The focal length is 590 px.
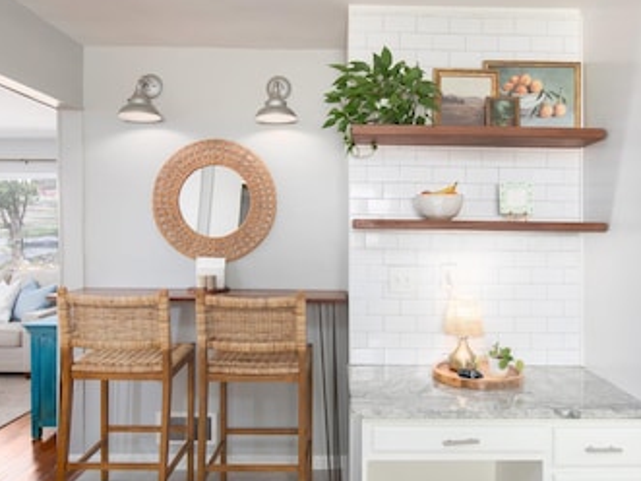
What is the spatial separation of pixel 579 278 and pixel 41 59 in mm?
2876

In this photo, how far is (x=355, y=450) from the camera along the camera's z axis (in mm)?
2528

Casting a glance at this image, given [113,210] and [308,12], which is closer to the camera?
[308,12]

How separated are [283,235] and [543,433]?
1.88 metres

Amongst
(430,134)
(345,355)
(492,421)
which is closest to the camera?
(492,421)

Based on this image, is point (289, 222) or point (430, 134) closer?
point (430, 134)

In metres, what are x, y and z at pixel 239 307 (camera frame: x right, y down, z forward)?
(-0.36, 0.30, 2.72)

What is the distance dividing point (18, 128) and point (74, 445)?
3845 mm

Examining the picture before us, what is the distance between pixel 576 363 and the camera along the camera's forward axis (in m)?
2.74

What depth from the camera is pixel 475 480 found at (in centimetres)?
281

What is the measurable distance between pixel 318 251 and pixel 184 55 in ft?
4.58

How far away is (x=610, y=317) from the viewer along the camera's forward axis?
2448 mm

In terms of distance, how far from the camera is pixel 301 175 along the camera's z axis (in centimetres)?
352

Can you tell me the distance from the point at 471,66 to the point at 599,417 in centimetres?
163

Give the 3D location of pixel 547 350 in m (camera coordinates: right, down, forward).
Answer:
(1.07, 0.51, 2.75)

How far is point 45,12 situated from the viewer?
9.78 ft

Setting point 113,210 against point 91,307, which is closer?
point 91,307

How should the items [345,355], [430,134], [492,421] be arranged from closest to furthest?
[492,421], [430,134], [345,355]

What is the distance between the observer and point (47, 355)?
13.1 feet

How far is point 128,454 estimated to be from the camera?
3525mm

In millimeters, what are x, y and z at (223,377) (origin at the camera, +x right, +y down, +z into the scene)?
(-444, 634, 2795)

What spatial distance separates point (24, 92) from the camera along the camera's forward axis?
120 inches

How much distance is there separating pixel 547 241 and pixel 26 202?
5990 mm
